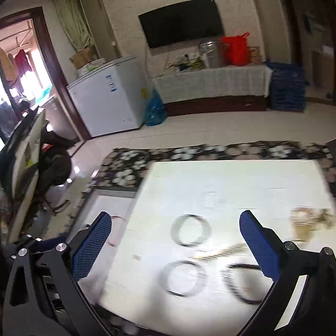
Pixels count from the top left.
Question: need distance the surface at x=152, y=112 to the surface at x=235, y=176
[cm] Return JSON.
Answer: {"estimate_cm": 166}

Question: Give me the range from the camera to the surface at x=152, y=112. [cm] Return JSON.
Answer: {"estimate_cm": 174}

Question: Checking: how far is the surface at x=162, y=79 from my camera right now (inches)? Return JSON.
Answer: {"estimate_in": 57}

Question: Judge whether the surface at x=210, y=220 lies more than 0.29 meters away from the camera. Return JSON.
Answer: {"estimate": false}

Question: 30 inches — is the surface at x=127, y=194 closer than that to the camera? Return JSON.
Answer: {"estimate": true}

